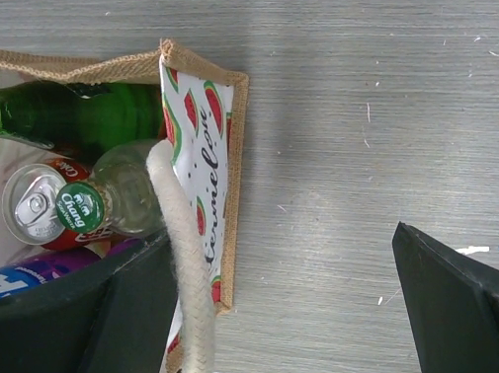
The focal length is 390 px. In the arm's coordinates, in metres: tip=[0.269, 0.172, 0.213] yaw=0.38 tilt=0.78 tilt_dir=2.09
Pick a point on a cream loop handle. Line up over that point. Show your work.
Cream loop handle: at (187, 291)
Spot straight below the gripper: (323, 184)
Gap right in the image ~ -0.029 m
Gap up in the image ~ -0.014 m
Image right, in the arm's axes = (cos(yaw), sin(yaw)) = (cos(0.38), sin(0.38)) = (0.929, 0.371)
Image up, in the arm's axes = (-sin(yaw), cos(yaw)) = (-0.371, 0.929)
Move = gap right * image right + gap up * image up = -0.029 * (0.929, 0.371) + (-0.014) * (-0.371, 0.929) = (-0.022, -0.024) m
New position = tip + move = (0.269, 0.172) + (-0.022, -0.024) = (0.247, 0.148) m
Distance to move = sqrt((-0.022)**2 + (-0.024)**2) = 0.033 m
Lined up before the move (within 0.02 m)? 0.033 >= 0.02, so no
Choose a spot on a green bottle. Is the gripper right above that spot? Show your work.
Green bottle: at (74, 118)
Spot straight below the gripper: (323, 184)
Gap right in the image ~ -0.142 m
Gap up in the image ~ 0.050 m
Image right, in the arm's axes = (cos(yaw), sin(yaw)) = (cos(0.38), sin(0.38)) = (0.929, 0.371)
Image up, in the arm's axes = (-sin(yaw), cos(yaw)) = (-0.371, 0.929)
Move = gap right * image right + gap up * image up = -0.142 * (0.929, 0.371) + 0.050 * (-0.371, 0.929) = (-0.150, -0.006) m
New position = tip + move = (0.269, 0.172) + (-0.150, -0.006) = (0.119, 0.166) m
Distance to move = sqrt((-0.150)**2 + (-0.006)**2) = 0.150 m
Lined up (within 0.02 m)? 0.150 >= 0.02, so no
